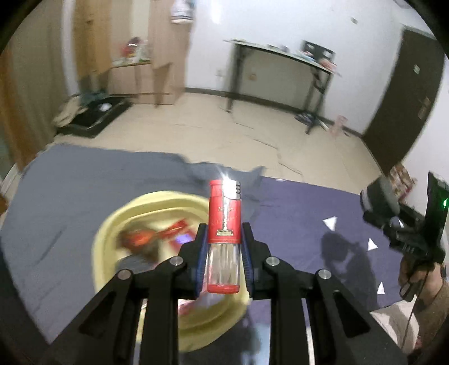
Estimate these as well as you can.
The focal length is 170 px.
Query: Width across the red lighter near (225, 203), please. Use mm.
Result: About 20 mm.
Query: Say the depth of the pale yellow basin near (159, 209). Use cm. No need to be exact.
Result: About 28 cm.
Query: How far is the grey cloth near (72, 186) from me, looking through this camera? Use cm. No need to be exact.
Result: About 35 cm.
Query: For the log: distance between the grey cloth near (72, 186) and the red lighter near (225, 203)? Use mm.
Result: About 487 mm.
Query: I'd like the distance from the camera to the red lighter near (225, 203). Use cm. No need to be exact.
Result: About 11 cm.
